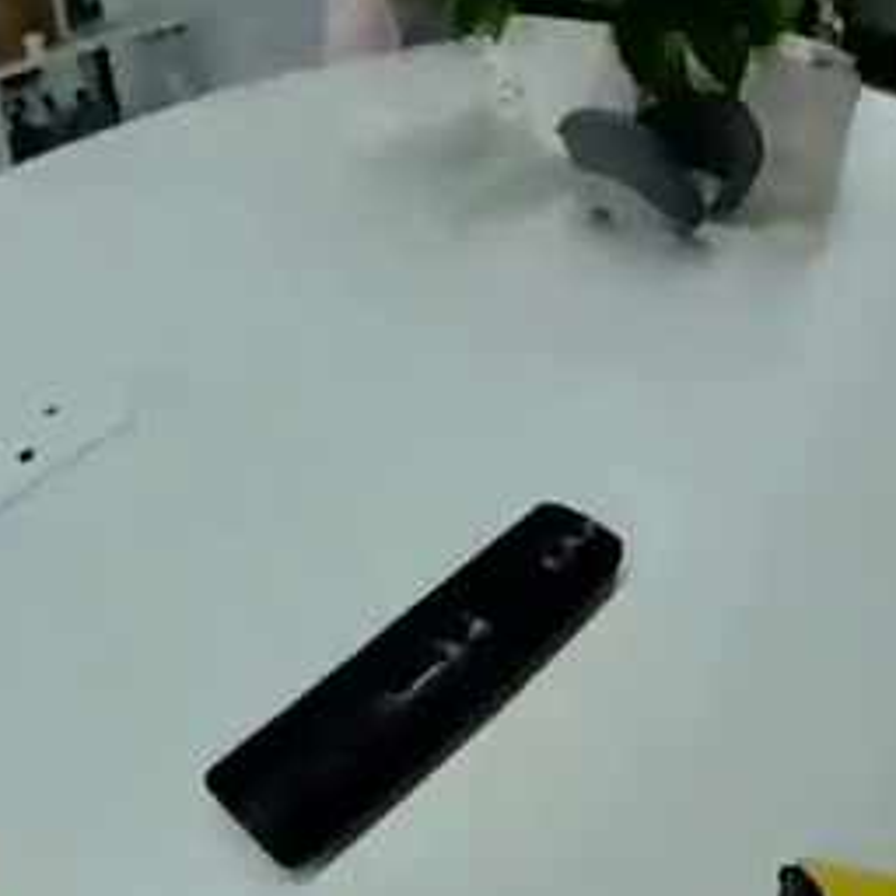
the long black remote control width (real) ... 0.039 m.
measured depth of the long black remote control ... 0.194 m.
